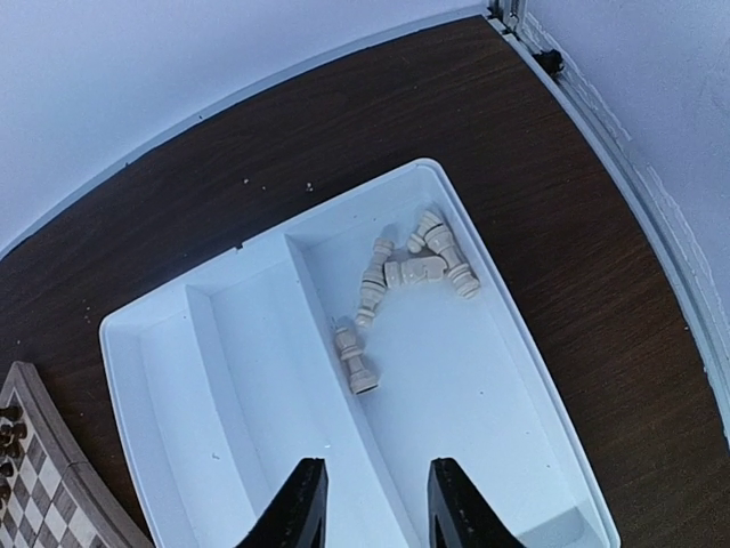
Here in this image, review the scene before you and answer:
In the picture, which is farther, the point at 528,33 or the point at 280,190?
the point at 528,33

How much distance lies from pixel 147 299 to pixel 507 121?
30.2 centimetres

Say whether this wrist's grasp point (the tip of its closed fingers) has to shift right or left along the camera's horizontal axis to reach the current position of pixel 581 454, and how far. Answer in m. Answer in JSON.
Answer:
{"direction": "right", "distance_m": 0.108}

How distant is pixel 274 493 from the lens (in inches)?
8.76

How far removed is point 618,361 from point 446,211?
15.1 cm

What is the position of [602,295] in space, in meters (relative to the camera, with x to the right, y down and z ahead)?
(0.155, 0.016, 0.228)

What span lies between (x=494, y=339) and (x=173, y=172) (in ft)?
1.02

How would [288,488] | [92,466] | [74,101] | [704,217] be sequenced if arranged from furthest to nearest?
[74,101]
[92,466]
[704,217]
[288,488]

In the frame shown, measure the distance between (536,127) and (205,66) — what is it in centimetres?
30.7

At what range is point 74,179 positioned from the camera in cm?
35.8

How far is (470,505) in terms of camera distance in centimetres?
6.7

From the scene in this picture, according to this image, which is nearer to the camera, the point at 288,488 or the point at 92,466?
the point at 288,488

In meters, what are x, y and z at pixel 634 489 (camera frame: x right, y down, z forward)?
(0.173, 0.143, 0.184)

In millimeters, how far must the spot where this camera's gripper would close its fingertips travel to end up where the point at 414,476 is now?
142

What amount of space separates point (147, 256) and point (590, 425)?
367 millimetres

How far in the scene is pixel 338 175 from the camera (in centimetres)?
29.1

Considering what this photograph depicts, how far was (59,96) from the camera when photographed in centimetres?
26.5

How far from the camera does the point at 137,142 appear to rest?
1.179 feet

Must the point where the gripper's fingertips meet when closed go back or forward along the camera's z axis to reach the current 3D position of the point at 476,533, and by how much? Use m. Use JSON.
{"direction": "back", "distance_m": 0.034}

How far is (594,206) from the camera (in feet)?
0.81

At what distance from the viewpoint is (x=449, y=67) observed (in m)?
0.31

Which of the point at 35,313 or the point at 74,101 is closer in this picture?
the point at 74,101

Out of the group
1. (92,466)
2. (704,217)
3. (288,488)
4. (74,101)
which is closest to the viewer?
(288,488)

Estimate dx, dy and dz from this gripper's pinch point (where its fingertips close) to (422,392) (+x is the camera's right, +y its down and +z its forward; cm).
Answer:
(3.0, 2.0, 13.6)

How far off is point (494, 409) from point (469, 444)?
26 millimetres

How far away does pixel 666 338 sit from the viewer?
0.21 metres

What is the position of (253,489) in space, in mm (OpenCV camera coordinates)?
(-72, 135, 206)
